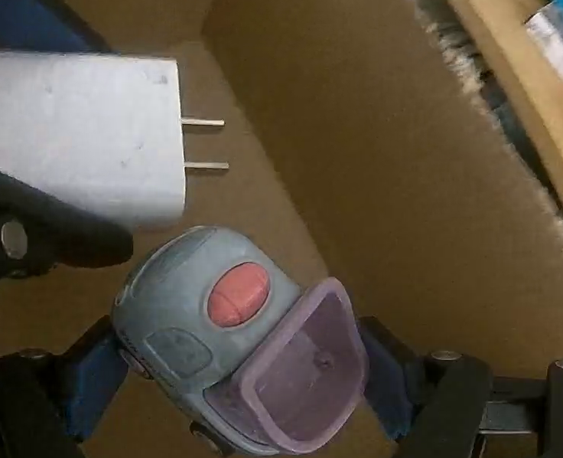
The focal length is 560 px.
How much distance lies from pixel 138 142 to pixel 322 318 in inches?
2.27

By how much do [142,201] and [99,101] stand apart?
26 millimetres

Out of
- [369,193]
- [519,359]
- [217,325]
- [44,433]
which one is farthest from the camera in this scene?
[369,193]

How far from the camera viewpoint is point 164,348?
0.115m

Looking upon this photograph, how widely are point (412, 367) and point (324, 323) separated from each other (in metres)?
0.024

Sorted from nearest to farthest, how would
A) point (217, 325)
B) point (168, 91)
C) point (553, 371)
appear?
point (553, 371) < point (217, 325) < point (168, 91)

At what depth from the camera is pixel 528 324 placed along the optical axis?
151 mm

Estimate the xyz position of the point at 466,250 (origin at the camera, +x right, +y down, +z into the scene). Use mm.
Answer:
(55, 7, 163)

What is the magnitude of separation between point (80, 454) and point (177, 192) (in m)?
0.075

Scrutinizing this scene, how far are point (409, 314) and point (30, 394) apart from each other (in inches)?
5.67

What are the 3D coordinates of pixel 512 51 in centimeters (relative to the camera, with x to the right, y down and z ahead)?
(12.7, -9.4, 28.2)

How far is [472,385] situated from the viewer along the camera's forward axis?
88 mm

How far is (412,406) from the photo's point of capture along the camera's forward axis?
0.099 metres

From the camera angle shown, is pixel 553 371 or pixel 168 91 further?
pixel 168 91

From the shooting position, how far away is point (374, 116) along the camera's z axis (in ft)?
0.583

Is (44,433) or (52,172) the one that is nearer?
(44,433)

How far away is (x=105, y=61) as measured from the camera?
13.2cm

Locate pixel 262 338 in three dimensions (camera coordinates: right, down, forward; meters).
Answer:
(-0.004, 0.022, 0.114)

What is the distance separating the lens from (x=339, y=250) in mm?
224

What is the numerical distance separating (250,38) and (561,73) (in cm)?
18.3

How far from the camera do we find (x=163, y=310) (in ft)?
0.377

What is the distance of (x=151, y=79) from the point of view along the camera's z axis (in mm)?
135
